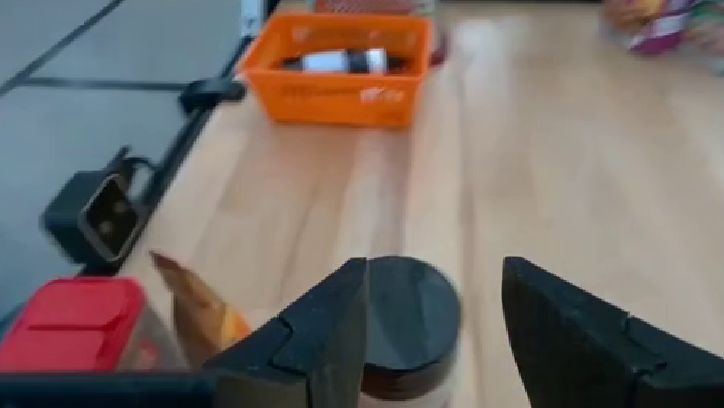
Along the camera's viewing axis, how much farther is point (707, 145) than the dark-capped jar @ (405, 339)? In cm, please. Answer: about 22.2 centimetres
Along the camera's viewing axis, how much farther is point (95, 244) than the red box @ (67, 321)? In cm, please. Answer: about 9.7 centimetres
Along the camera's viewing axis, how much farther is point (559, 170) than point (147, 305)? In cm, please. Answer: about 14.3 centimetres
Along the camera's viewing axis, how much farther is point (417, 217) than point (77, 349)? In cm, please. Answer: about 14.6 centimetres
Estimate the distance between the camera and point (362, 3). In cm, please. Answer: about 44.9 centimetres
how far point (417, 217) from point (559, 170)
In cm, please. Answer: about 12.3 centimetres
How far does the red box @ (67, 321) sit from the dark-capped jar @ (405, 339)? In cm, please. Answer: about 14.1 centimetres
